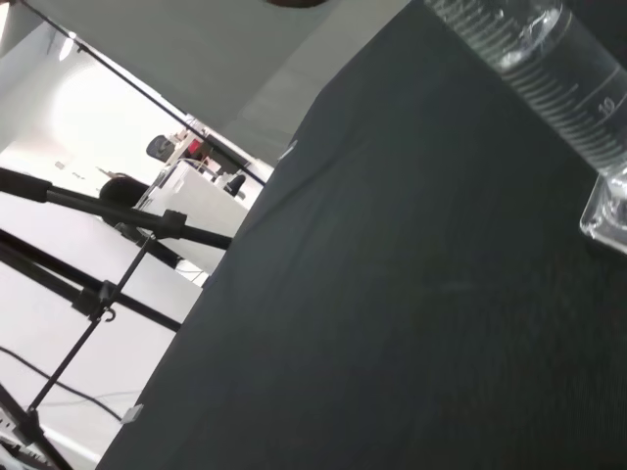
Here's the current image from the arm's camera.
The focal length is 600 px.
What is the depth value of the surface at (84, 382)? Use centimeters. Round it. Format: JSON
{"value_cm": 199}

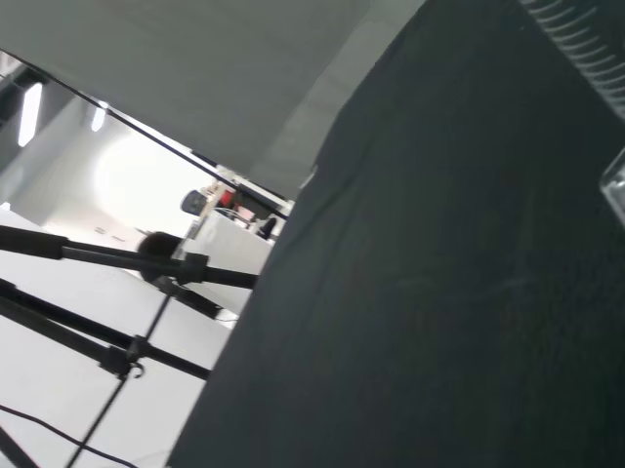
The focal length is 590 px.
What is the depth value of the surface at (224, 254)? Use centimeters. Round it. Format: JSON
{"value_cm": 251}

